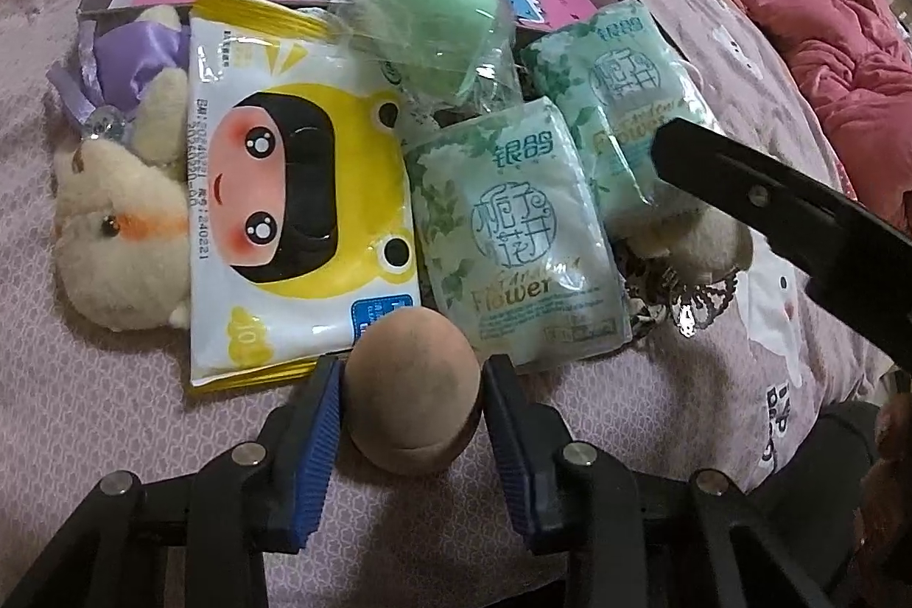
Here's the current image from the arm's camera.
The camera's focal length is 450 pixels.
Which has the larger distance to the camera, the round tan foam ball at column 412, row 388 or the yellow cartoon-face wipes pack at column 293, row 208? That would be the yellow cartoon-face wipes pack.
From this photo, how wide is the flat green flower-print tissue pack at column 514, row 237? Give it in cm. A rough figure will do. That'd be about 5cm.
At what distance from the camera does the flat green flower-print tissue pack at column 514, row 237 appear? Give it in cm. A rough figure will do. Around 12cm.
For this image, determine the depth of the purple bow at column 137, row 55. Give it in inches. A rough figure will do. 4in, roughly.
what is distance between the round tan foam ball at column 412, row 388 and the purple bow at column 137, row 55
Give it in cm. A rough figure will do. Estimated: 12cm.
